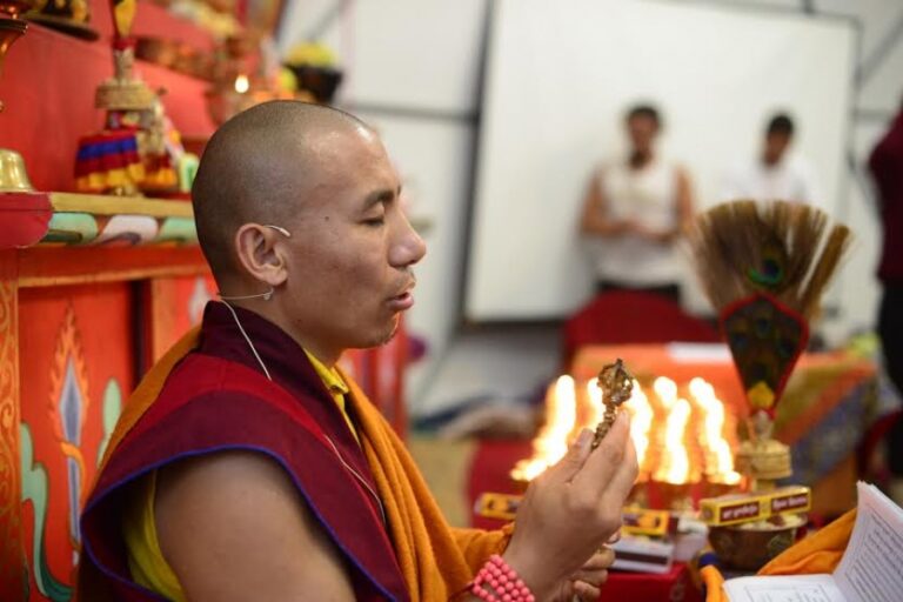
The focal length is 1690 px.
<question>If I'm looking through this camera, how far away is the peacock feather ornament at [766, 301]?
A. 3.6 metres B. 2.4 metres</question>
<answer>B.</answer>
